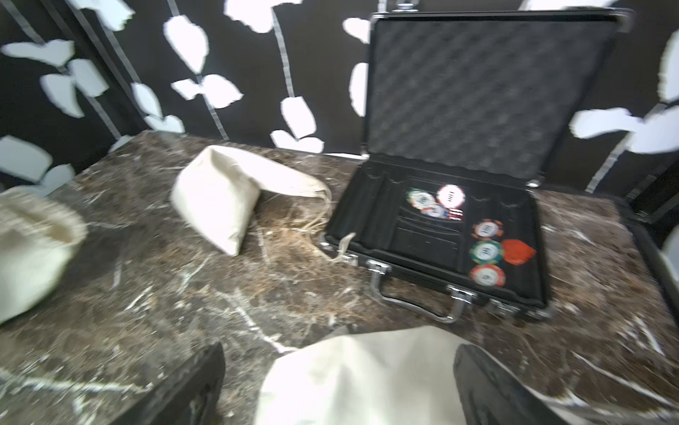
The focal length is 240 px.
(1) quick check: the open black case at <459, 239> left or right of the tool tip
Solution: right
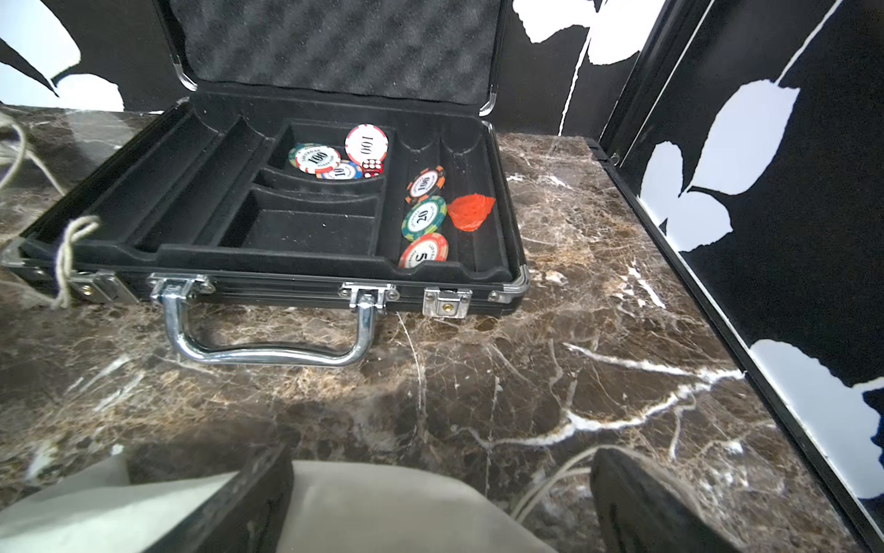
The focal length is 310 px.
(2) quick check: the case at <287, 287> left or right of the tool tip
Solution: left
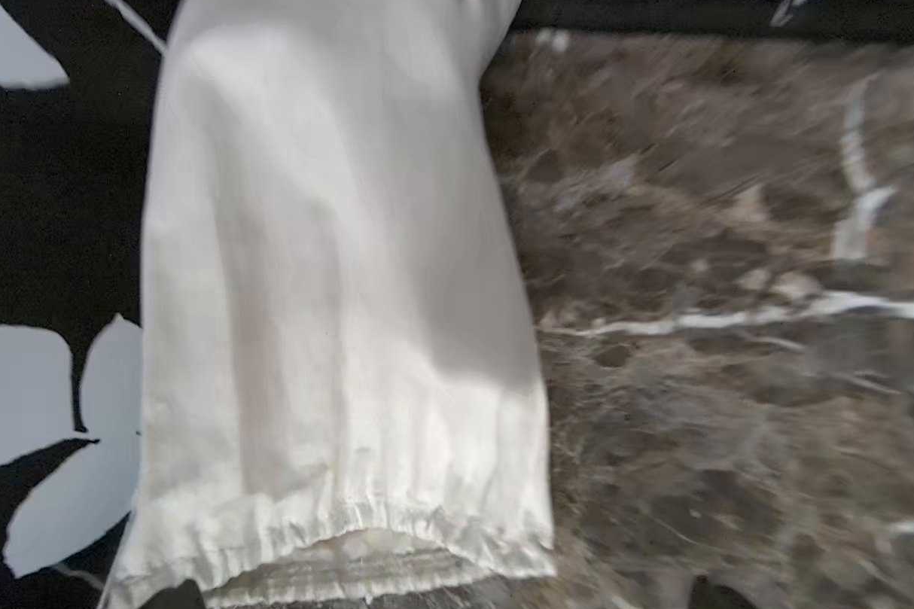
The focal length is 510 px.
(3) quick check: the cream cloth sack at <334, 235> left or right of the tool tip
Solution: left
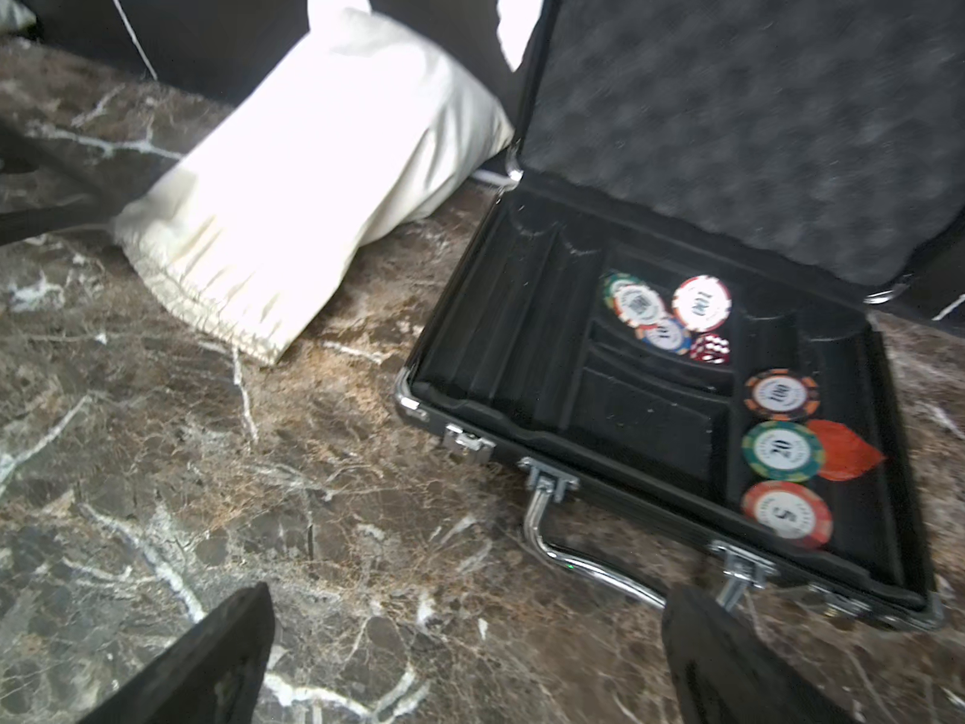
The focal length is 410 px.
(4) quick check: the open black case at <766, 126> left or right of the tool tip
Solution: right
